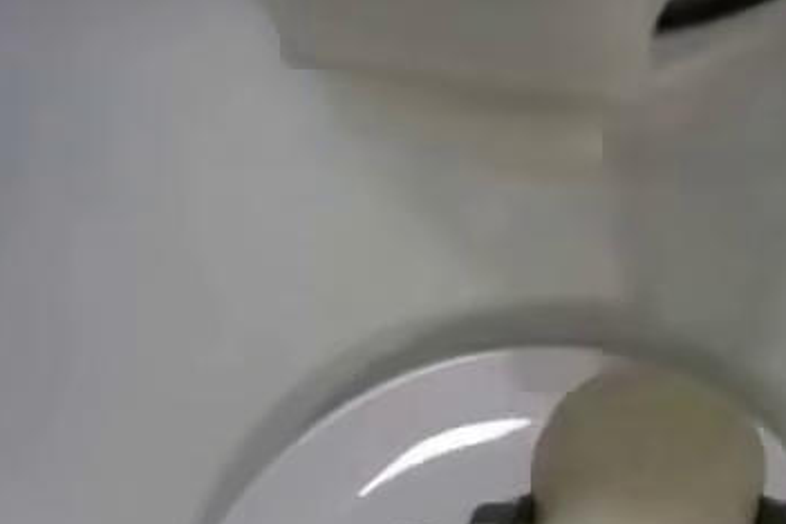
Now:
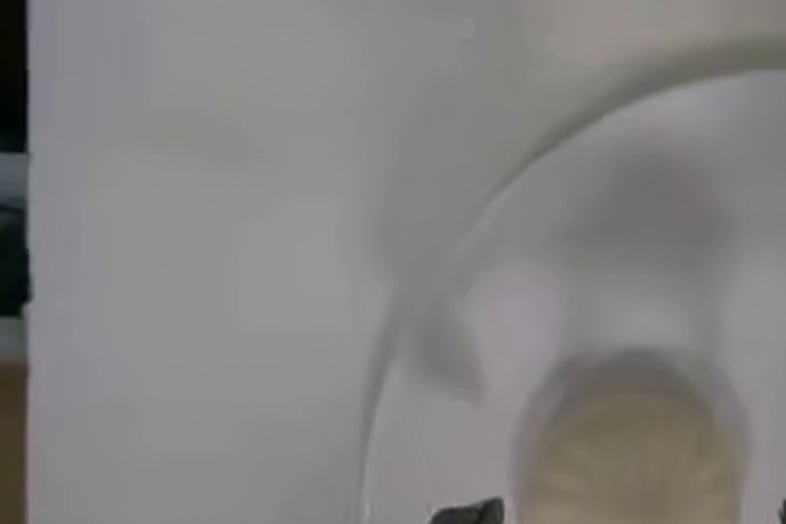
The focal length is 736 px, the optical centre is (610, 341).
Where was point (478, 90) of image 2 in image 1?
[288, 342]
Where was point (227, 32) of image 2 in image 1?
[85, 290]
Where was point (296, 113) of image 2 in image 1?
[137, 356]
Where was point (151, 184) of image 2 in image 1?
[7, 411]
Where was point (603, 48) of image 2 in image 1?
[392, 311]
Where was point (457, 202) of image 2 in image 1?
[265, 431]
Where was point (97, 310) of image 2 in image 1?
out of view
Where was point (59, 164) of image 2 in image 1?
out of view
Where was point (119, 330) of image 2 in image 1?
out of view
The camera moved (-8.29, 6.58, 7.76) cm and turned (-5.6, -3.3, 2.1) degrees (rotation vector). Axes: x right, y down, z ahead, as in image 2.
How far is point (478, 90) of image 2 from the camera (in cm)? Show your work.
Match in image 1: (288, 342)
Lens distortion: small
Without the rotation = (288, 342) rotated by (5.6, 3.3, -2.1) degrees = (335, 281)
Parallax in y = 281 − 90 = 191 px
Pixels from centre = 281 − 341 = -60 px
Depth = (focal length × move down − pixels from centre × move ahead) / parallax = (736 × 6.58 − (-60) × 7.76) / 191 = (4842.88 − (-465.6)) / 191 = 5308.48 / 191 = 27.8 cm
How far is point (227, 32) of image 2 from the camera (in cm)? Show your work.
Match in image 1: (85, 290)
Lens distortion: small
Without the rotation = (85, 290) rotated by (5.6, 3.3, -2.1) degrees = (139, 238)
Parallax in y = 238 − 32 = 206 px
Pixels from centre = 238 − 341 = -103 px
Depth = (focal length × move down − pixels from centre × move ahead) / parallax = (736 × 6.58 − (-103) × 7.76) / 206 = (4842.88 − (-799.28)) / 206 = 5642.16 / 206 = 27.4 cm
